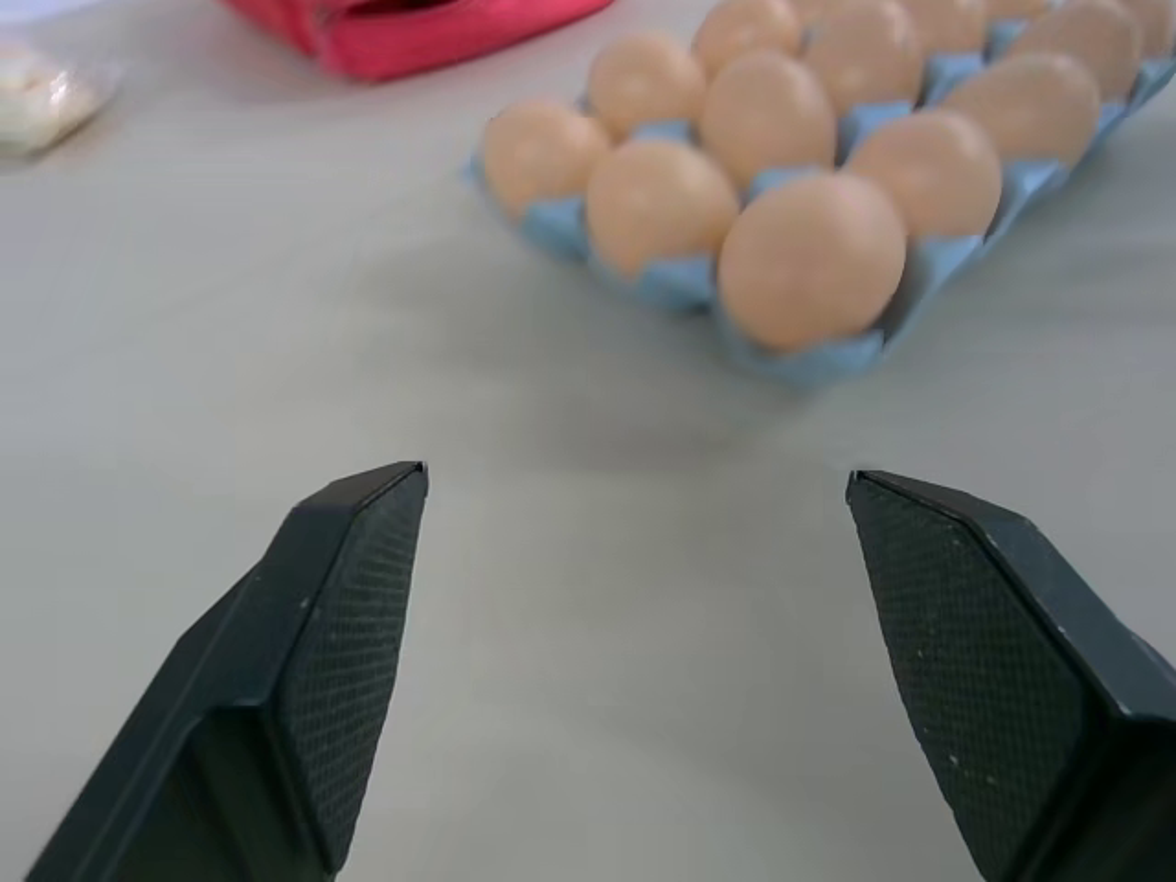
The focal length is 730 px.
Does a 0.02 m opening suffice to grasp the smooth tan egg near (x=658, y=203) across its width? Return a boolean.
false
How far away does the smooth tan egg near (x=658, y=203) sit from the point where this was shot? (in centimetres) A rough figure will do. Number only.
18
